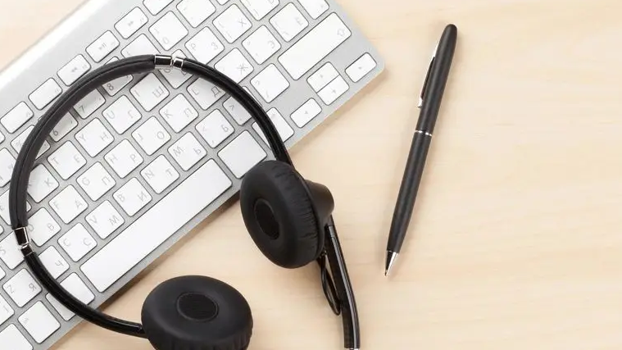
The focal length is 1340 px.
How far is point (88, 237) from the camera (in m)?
0.695
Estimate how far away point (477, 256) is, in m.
0.718
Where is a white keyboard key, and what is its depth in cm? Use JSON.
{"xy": [156, 225], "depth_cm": 69.7}
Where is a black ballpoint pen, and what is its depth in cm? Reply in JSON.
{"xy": [420, 141], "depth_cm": 70.9}
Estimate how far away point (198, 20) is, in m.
0.702
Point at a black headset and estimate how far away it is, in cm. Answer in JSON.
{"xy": [200, 298], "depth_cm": 67.6}
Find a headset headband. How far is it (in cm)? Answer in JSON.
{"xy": [51, 123], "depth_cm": 68.1}
